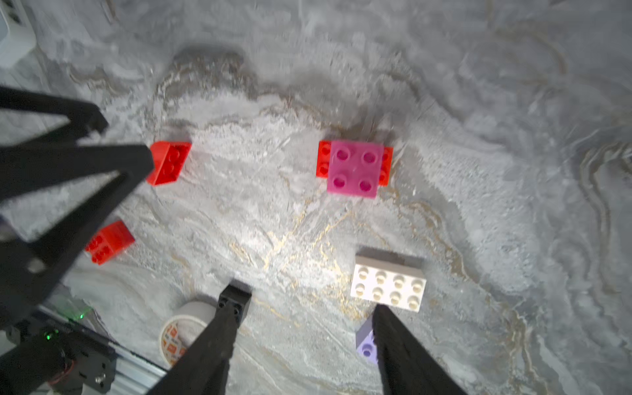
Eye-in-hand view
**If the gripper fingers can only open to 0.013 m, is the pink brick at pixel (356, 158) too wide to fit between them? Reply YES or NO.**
YES

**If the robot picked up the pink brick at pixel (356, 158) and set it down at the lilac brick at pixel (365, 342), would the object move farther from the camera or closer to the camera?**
Farther

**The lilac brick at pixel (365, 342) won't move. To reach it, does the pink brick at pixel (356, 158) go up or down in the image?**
Down

